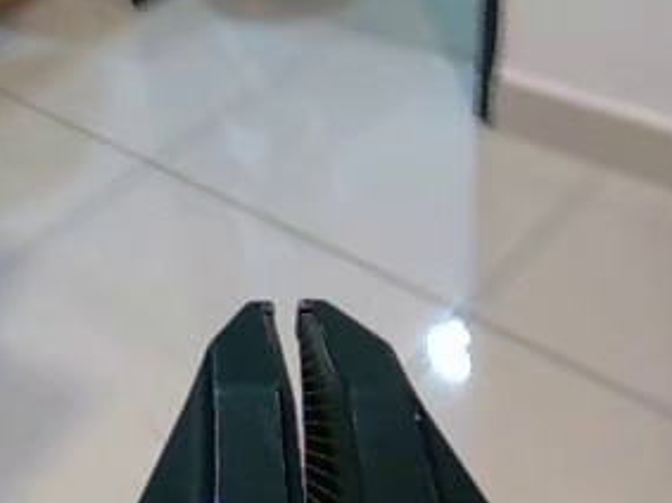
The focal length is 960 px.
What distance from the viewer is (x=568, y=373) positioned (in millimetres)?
989

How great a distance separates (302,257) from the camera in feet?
3.74

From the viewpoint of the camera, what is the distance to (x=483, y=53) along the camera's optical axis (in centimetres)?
123.7

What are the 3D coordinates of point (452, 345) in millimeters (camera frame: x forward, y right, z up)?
(1028, 117, -95)

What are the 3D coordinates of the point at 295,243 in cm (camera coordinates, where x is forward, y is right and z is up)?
(115.7, -5.0, 1.1)

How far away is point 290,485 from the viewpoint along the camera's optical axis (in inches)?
3.14

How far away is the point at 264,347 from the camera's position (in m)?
0.09

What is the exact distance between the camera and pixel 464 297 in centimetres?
107.3

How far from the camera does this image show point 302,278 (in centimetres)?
111.4

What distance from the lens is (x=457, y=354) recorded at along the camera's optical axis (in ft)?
3.34

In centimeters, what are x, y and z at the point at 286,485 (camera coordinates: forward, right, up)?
(7.9, -0.4, -1.9)

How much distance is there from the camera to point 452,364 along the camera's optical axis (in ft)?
3.31
